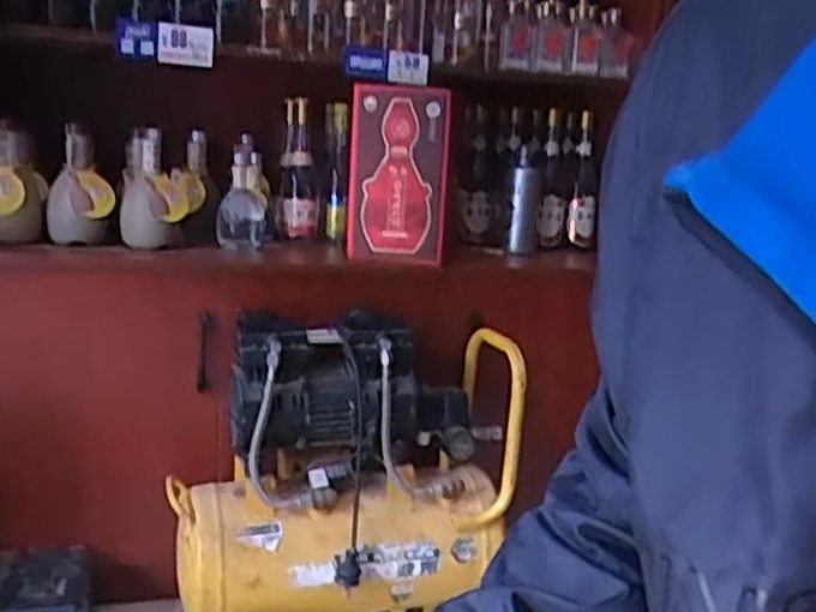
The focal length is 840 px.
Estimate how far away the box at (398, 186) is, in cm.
141.5
